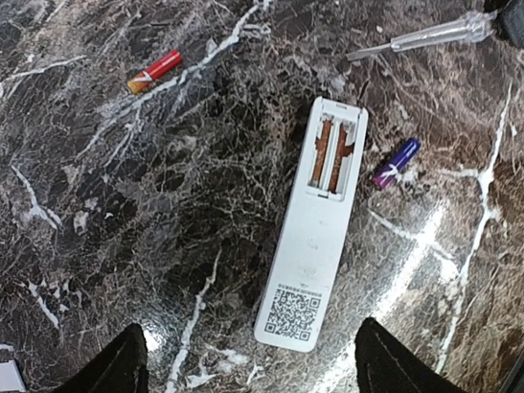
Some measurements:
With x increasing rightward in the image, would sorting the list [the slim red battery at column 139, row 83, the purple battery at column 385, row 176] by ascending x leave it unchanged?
yes
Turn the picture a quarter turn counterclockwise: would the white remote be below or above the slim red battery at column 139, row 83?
above
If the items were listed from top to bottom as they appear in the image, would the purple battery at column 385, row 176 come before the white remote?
yes
